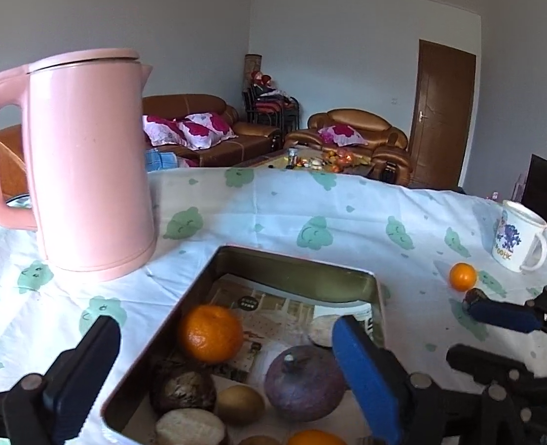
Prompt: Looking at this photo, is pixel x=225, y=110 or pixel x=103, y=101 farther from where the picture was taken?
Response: pixel x=225, y=110

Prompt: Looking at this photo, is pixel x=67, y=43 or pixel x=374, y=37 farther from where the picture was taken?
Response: pixel x=374, y=37

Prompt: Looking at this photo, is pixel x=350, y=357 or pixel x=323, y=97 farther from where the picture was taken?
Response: pixel x=323, y=97

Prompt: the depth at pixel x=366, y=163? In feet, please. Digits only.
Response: 8.1

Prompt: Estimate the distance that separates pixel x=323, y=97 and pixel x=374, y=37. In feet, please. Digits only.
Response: 4.0

